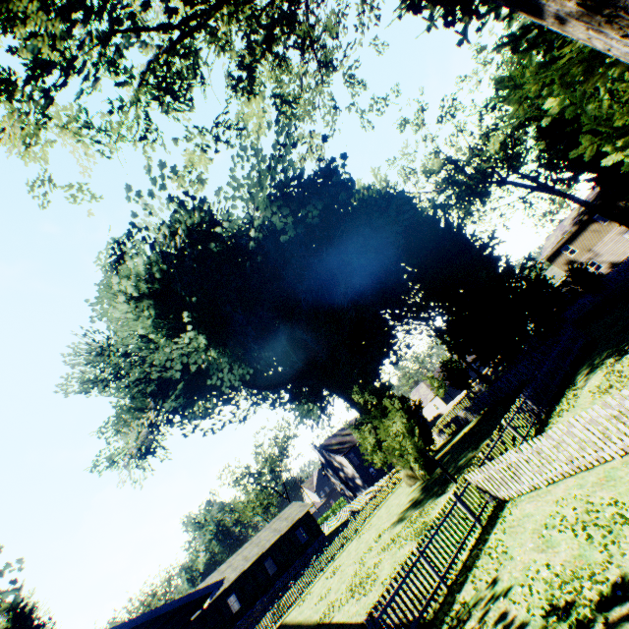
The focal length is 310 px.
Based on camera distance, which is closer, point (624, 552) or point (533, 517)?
point (624, 552)

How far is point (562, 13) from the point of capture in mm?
3350

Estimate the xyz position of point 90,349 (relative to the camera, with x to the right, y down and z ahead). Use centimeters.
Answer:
(-2384, 372, 3353)

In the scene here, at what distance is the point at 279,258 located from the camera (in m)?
22.3

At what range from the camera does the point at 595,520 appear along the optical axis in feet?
23.0

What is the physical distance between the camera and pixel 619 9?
3.03 meters

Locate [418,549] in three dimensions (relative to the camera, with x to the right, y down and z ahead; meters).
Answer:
(3.26, 7.41, 9.90)

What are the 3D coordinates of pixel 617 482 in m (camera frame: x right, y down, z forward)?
(7.18, 3.97, 7.45)

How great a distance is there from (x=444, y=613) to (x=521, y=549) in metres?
2.72

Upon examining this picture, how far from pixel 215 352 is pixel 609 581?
19.9m

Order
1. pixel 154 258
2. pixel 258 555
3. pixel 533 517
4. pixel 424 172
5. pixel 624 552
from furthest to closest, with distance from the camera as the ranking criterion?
pixel 258 555
pixel 424 172
pixel 154 258
pixel 533 517
pixel 624 552

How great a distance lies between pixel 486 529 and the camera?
415 inches

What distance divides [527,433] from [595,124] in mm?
12264

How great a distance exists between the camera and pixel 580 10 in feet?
10.6

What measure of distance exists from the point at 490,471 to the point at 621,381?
19.6ft

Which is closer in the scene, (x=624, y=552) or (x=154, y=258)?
(x=624, y=552)

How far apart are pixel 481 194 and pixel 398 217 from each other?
1434cm

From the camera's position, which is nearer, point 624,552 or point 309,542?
point 624,552

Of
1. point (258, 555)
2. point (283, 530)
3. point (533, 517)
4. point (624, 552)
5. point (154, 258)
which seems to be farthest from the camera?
point (283, 530)

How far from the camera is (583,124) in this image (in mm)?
17719

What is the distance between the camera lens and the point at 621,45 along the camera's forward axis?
316 cm

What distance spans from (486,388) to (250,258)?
37.0m

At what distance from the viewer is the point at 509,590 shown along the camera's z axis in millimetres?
7316
